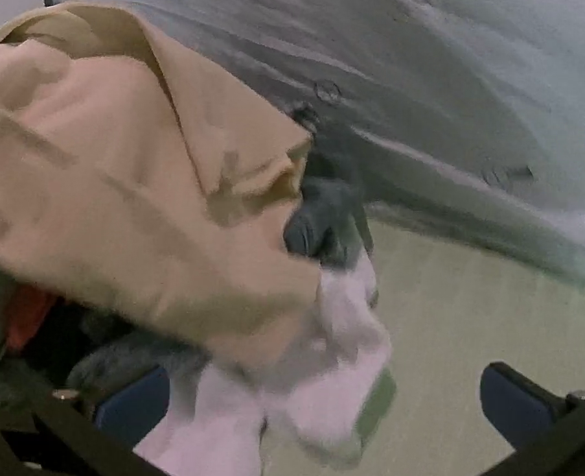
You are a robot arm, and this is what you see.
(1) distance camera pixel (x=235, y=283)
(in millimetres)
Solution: 321
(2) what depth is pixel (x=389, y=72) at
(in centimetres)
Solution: 43.2
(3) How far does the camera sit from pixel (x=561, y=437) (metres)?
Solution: 0.065
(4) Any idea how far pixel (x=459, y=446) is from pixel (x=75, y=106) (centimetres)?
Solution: 38.1
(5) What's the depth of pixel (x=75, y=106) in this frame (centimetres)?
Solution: 31.6
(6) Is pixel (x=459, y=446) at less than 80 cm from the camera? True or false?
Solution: true
